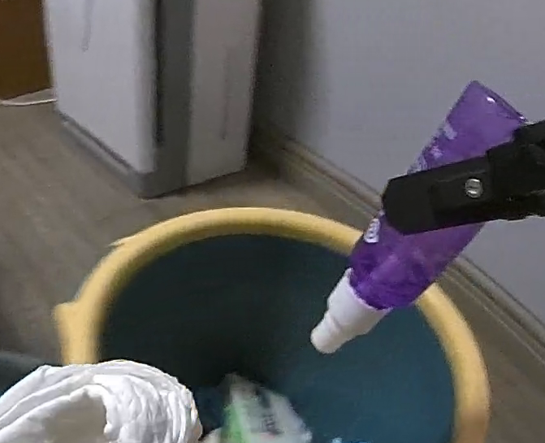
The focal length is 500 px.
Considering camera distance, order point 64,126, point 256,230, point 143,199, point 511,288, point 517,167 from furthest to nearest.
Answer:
point 64,126, point 143,199, point 511,288, point 256,230, point 517,167

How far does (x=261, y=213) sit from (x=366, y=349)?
0.456 feet

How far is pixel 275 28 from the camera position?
87.5 cm

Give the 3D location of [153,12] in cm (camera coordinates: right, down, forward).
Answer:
(-15.3, -31.4, 68.0)

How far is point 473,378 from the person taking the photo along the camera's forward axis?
28.8 cm

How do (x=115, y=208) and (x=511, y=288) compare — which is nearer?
(x=511, y=288)

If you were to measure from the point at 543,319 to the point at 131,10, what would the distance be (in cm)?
73.2

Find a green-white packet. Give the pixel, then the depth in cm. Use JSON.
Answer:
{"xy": [261, 435], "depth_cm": 38.3}

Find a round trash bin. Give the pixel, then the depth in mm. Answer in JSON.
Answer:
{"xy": [468, 353], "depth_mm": 305}

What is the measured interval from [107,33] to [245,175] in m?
0.374

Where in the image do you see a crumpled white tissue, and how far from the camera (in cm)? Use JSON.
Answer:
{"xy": [98, 430], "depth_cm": 11.3}

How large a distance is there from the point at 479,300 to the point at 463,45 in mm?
369

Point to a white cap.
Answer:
(342, 320)

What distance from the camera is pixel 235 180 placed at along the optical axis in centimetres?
95.0

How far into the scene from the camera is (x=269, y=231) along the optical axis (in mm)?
384

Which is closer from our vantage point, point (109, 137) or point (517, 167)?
point (517, 167)

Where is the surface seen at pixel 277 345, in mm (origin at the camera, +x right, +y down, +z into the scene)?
(6, 111, 447)

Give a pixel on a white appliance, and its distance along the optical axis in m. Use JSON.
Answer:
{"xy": [147, 25], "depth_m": 0.688}

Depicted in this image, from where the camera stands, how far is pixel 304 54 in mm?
854

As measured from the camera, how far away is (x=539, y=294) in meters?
0.655

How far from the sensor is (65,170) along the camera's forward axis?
0.905 metres

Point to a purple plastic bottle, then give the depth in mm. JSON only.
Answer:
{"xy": [403, 266], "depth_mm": 175}

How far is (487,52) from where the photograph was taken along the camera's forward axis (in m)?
0.615
